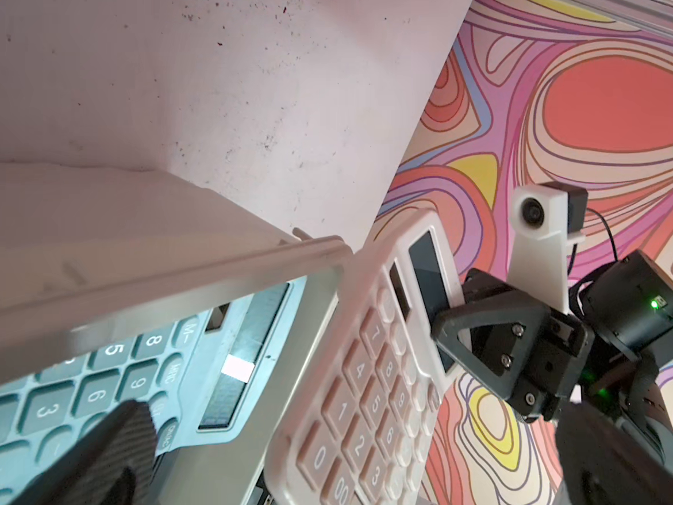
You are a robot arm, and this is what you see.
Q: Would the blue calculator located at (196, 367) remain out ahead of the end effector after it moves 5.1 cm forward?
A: Yes.
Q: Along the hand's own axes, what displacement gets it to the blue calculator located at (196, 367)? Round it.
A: 10 cm to the left, then 8 cm down, then 9 cm forward.
